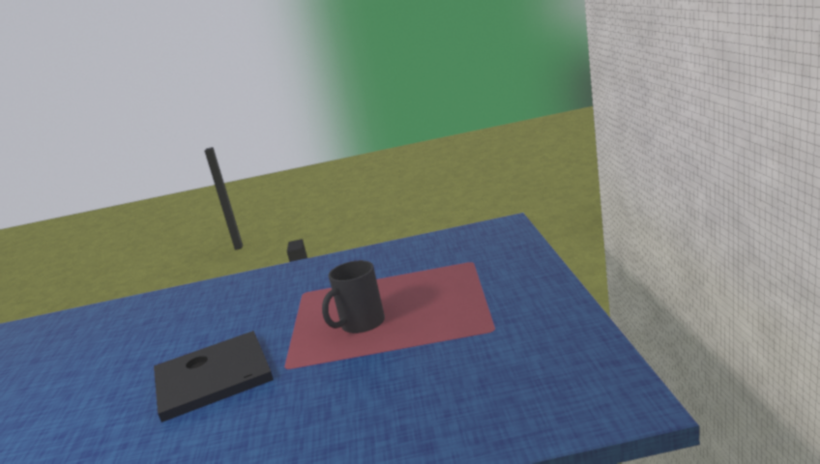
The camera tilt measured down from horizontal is 21 deg.
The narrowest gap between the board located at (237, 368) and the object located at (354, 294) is 4 inches.
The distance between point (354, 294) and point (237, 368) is 8 inches.
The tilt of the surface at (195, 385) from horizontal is 0 deg.
